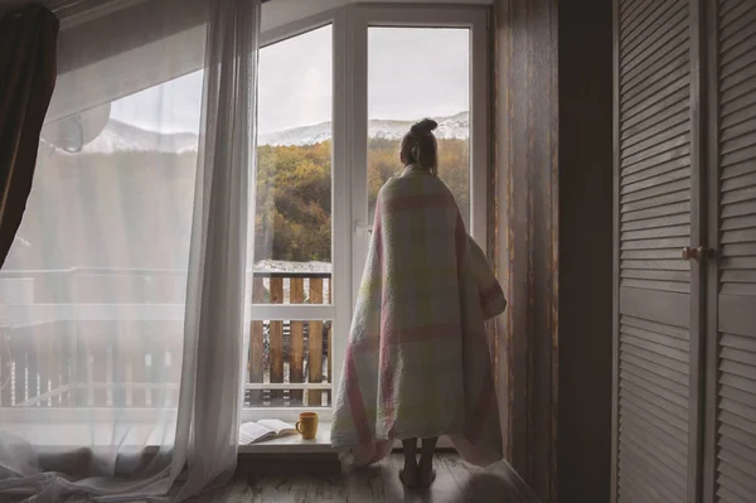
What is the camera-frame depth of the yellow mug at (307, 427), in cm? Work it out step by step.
Edge pixels: (307, 411), (307, 440)
True size across the line of sight ≈ 11.7 cm
Size in pixels = 440 - 411 = 29 px
Focal length ≈ 680 px
Depth = focal length · true size / size in pixels = 680 · 11.7 / 29 = 274.3 cm
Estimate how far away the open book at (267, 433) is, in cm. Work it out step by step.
Edge pixels: (239, 437), (295, 426)
True size across the line of sight ≈ 23.6 cm
Size in pixels = √((295 - 239)² + (437 - 426)²) = 57 px
Depth = focal length · true size / size in pixels = 680 · 23.6 / 57 = 281.5 cm
